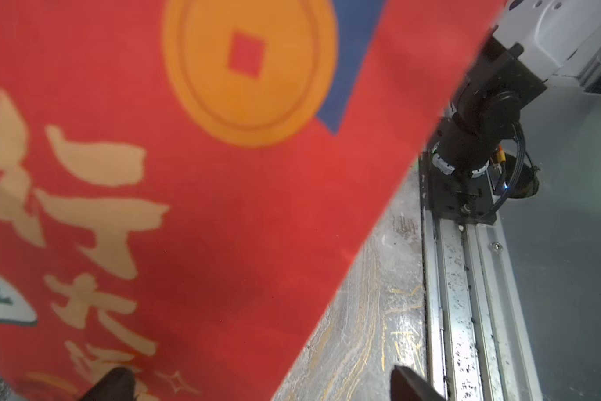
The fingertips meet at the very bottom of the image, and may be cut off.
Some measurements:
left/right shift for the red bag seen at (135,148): 2.5cm to the left
